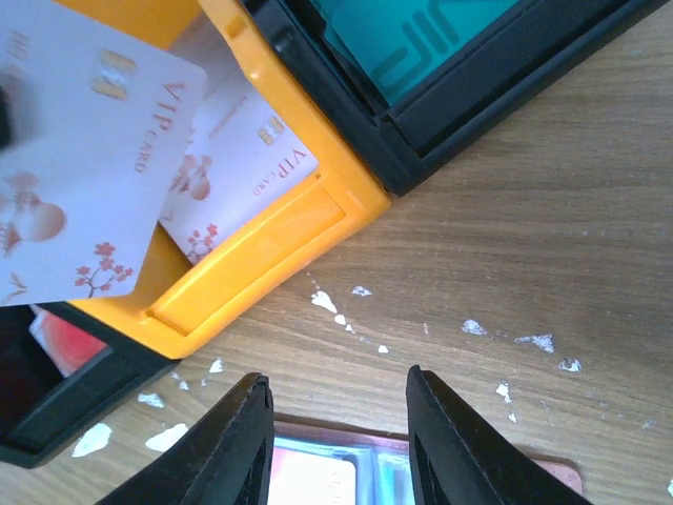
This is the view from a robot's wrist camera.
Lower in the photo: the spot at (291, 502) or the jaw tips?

The spot at (291, 502).

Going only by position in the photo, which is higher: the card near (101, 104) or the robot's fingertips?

The card near (101, 104).

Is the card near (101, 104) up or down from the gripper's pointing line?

Up.

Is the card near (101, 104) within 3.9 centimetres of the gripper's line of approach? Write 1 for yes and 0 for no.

0

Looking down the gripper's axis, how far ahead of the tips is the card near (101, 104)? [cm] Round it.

Approx. 5 centimetres.

